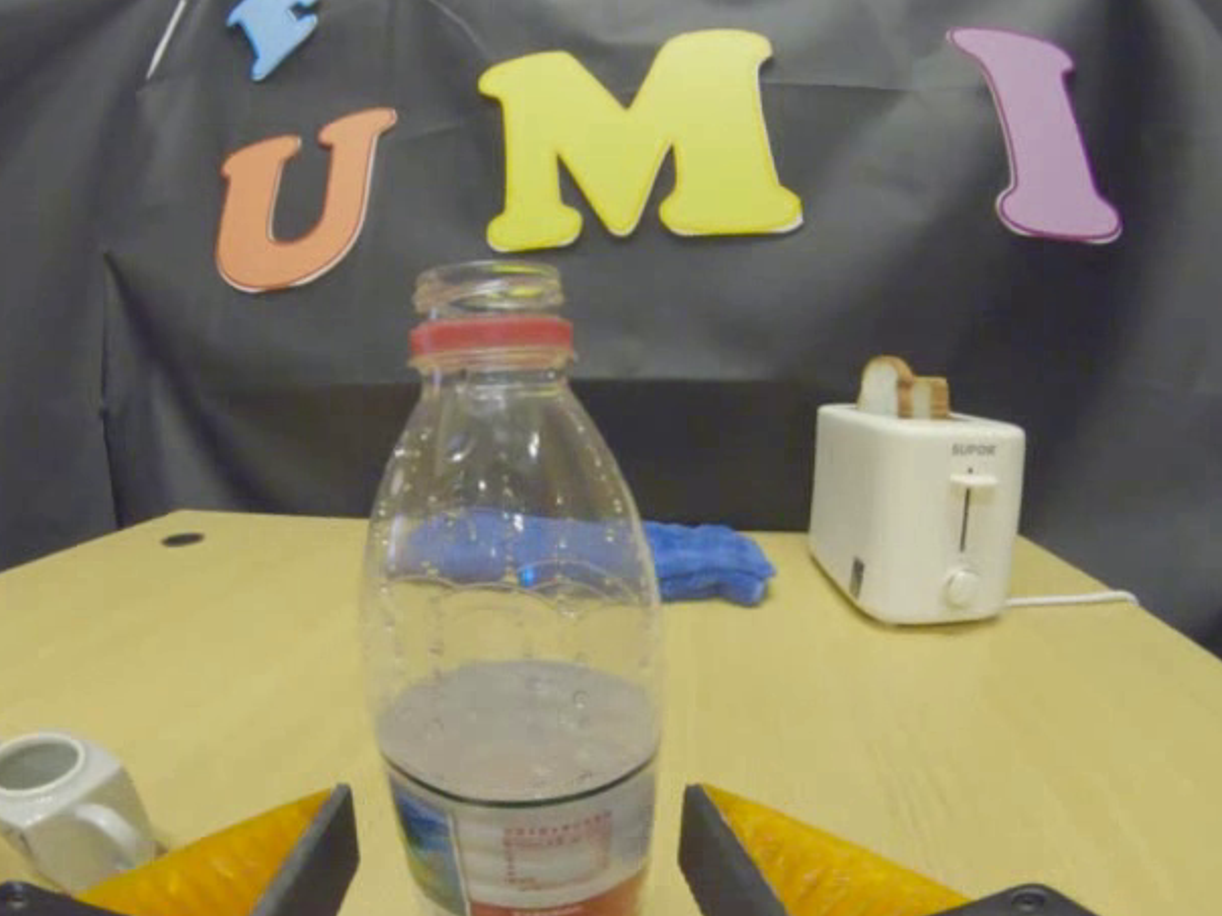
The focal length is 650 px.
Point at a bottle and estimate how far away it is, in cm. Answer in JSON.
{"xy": [511, 584], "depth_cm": 11.5}
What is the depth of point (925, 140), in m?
0.465
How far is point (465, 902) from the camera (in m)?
0.121
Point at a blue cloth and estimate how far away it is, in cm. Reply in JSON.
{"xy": [710, 564], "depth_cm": 53.0}
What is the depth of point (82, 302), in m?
0.906
